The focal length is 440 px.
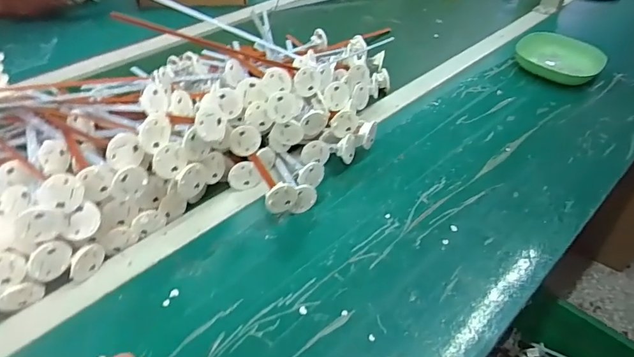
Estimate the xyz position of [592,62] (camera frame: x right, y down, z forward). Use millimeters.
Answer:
(460, -194, 729)

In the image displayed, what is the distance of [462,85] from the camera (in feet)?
2.362

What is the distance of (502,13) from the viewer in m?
0.926

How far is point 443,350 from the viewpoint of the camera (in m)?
0.406

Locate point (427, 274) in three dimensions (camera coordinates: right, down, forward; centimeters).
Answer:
(11.9, 10.4, 47.4)

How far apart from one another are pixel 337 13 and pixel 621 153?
58.6 centimetres

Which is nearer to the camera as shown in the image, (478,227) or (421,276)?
(421,276)

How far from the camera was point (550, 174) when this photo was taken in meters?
0.575

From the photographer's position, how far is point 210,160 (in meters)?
0.535

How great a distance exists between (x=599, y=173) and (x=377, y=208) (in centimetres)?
30.0

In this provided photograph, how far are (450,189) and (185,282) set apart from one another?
0.337m

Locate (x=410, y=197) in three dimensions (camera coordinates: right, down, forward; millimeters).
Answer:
(117, 24, 547)

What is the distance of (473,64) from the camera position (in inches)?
29.97

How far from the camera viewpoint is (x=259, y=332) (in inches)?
16.54

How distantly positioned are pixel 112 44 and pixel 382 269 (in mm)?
705

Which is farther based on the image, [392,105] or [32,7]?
[32,7]

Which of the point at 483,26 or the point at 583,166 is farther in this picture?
the point at 483,26

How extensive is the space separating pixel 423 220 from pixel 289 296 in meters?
0.186

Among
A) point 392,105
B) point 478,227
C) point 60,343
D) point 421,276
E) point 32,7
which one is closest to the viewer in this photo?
point 60,343

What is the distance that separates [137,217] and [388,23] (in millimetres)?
659

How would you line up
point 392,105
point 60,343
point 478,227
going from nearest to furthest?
point 60,343, point 478,227, point 392,105

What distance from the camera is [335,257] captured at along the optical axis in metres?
0.483

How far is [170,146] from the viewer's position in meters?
0.462
